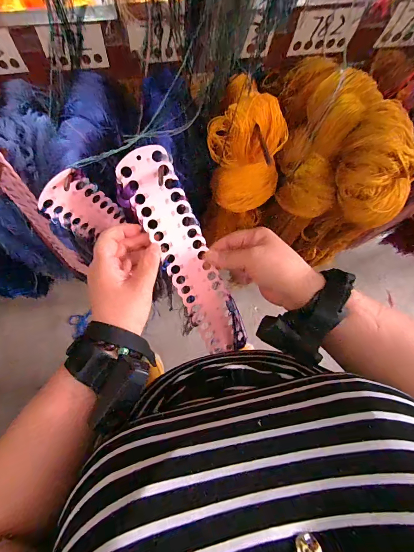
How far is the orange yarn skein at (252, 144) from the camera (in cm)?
39.7
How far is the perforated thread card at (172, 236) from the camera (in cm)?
36.1
